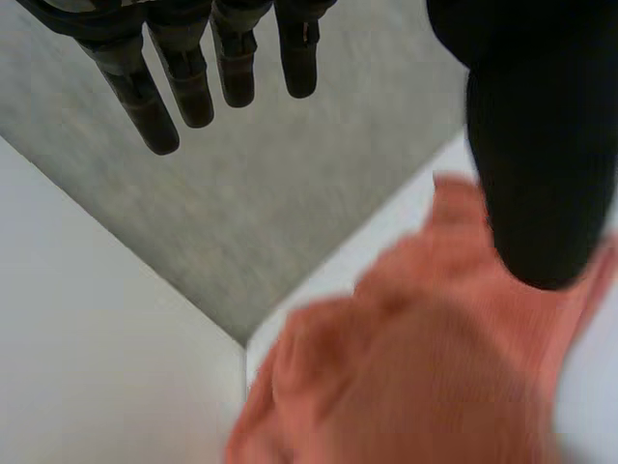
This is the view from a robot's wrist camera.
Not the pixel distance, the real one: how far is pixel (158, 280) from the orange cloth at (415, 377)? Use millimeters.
~417 millimeters
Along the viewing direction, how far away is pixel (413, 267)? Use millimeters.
~272 millimeters
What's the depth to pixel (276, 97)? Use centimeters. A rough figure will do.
~50 centimeters
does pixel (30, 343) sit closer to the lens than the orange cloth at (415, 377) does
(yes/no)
no
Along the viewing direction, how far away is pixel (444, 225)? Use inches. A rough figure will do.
~14 inches
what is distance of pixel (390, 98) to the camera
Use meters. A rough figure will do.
~0.53 meters
